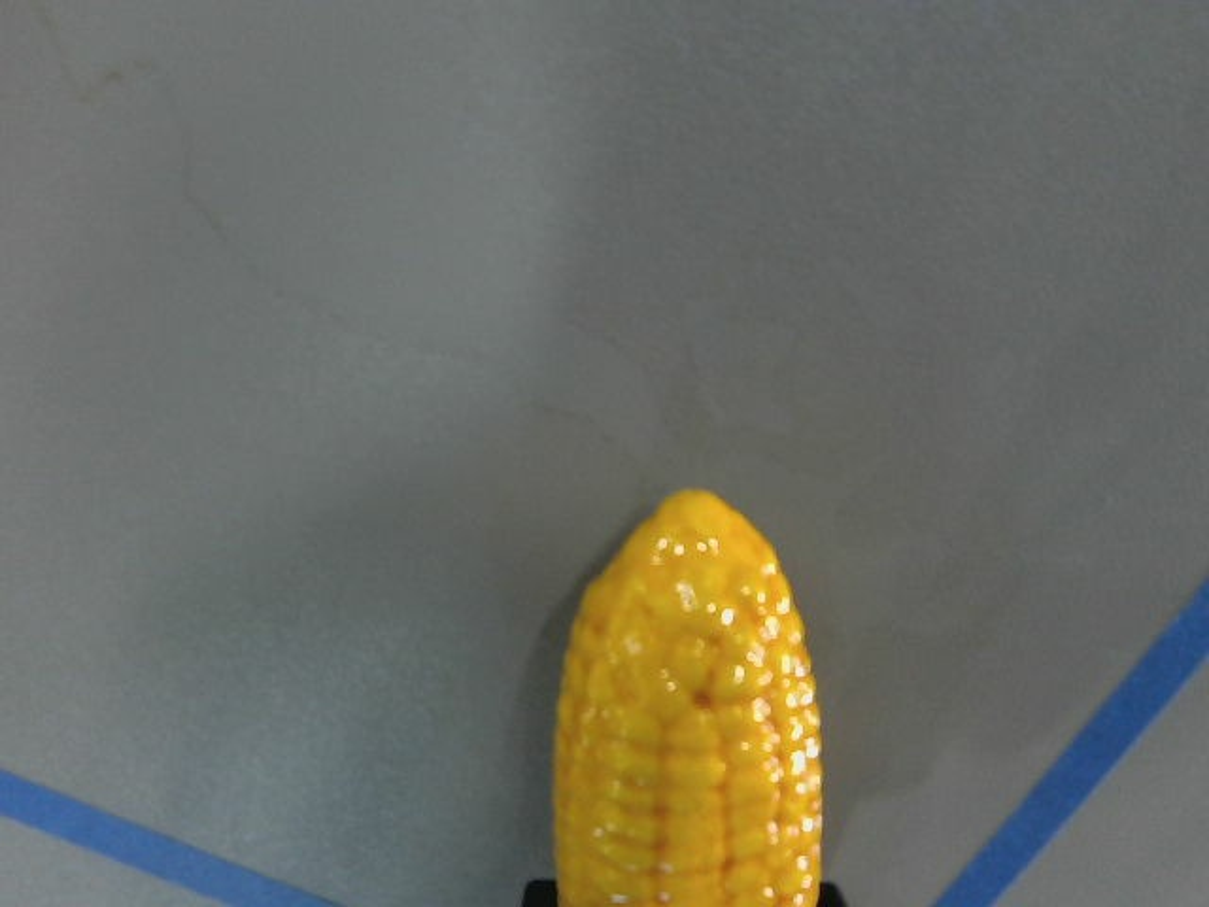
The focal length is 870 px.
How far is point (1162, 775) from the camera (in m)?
0.157
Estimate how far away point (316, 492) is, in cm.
14.2
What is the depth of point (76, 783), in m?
0.161
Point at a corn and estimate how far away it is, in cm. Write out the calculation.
Position in the image: (686, 745)
Opposite edges: (560, 698), (815, 698)
Size in pixels = 815 - 560 = 255 px
Physical size ≈ 3.9 cm
Distance from the camera = focal length × physical size / size in pixels = 870 × 3.9 / 255 = 13.3 cm
